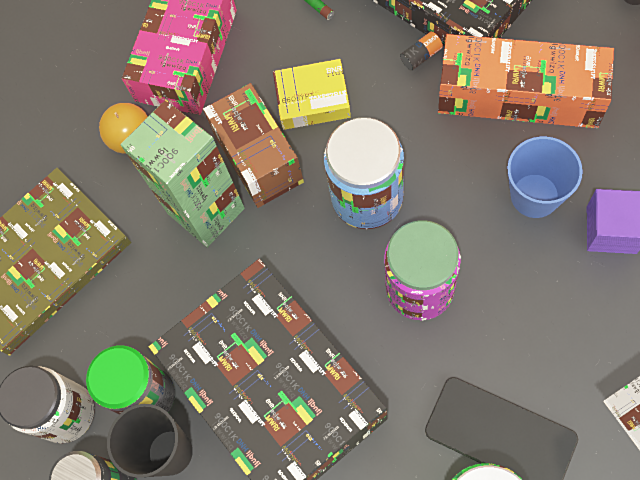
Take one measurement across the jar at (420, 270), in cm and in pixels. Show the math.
True size ≈ 7.7 cm
Edges: (385, 270), (458, 270)
Size in the image = 458 - 385 = 73 px
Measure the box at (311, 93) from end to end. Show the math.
True size ≈ 8.8 cm
Edges: (277, 100), (345, 88)
Size in the image = sqrt((345 - 277)^2 + (100 - 88)^2) = 69 px
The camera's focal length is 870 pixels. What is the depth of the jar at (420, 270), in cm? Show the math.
Distance = focal length * true size / size in the image = 870 * 7.7 / 73 = 91.8 cm
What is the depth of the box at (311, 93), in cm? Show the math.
Distance = focal length * true size / size in the image = 870 * 8.8 / 69 = 111.0 cm
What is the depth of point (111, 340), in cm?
104.2
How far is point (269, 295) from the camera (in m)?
0.95
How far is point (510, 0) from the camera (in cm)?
109.0
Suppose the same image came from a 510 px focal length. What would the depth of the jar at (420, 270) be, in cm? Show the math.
Distance = focal length * true size / size in the image = 510 * 7.7 / 73 = 53.8 cm
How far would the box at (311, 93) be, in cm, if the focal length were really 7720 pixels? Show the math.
Distance = focal length * true size / size in the image = 7720 * 8.8 / 69 = 984.6 cm
